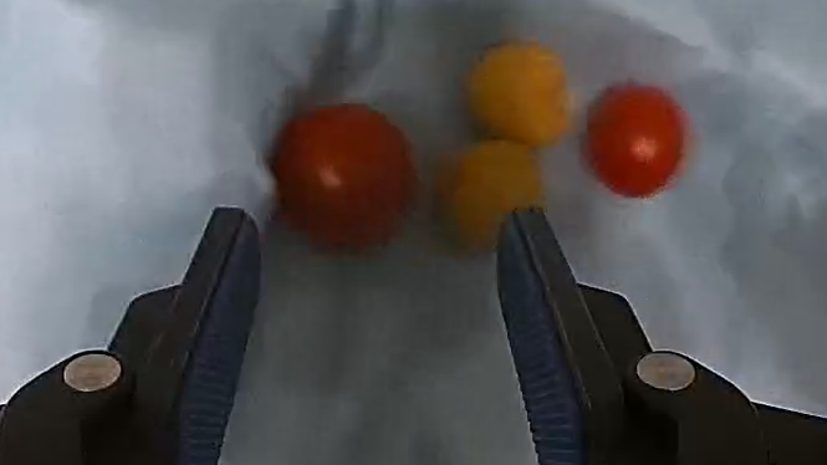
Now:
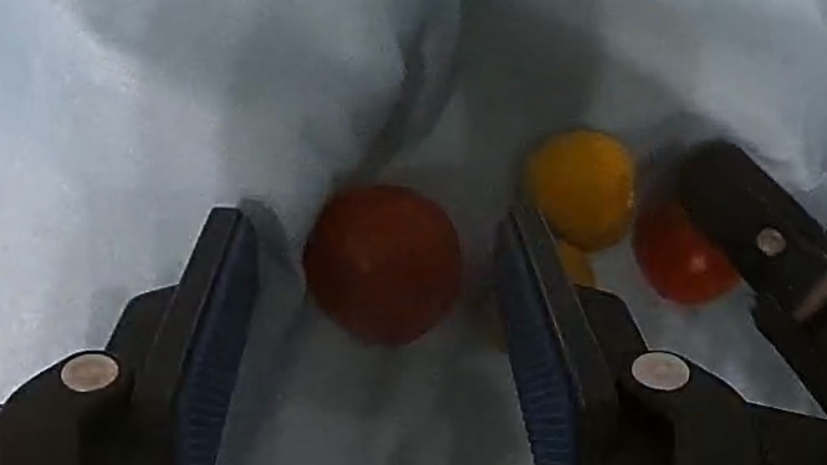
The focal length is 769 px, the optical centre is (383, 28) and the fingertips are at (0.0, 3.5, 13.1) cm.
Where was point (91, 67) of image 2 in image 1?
[67, 44]
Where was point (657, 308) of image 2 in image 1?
[608, 205]
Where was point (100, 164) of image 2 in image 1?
[84, 126]
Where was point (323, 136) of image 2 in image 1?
[280, 71]
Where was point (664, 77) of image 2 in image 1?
out of view
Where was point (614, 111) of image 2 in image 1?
[542, 24]
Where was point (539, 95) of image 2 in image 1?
[471, 15]
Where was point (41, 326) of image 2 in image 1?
[44, 277]
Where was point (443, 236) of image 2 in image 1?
[396, 148]
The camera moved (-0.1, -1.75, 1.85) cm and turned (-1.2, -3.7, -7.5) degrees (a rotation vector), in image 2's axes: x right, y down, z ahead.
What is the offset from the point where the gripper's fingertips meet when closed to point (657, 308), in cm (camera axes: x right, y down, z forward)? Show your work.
In image 1: (608, 205)
Lens distortion: too large to triangulate
Estimated depth ≈ 17.0 cm
Right of the camera ≈ 6.7 cm
Down from the camera ≈ 6.8 cm
Offset = (right, down, depth) − fingertips = (6.7, 6.8, 17.0) − (0.0, 3.5, 13.1) = (6.7, 3.3, 3.9) cm
Would closing now pinch that exact spot? no
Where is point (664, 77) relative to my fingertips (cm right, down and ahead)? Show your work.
In image 1: out of view, so can't triangulate
Estimated depth ≈ 16.2 cm
Right of the camera ≈ 6.2 cm
Down from the camera ≈ 1.1 cm
Offset = (right, down, depth) − fingertips = (6.2, 1.1, 16.2) − (0.0, 3.5, 13.1) = (6.2, -2.4, 3.1) cm
Would closing now pinch that exact spot? no
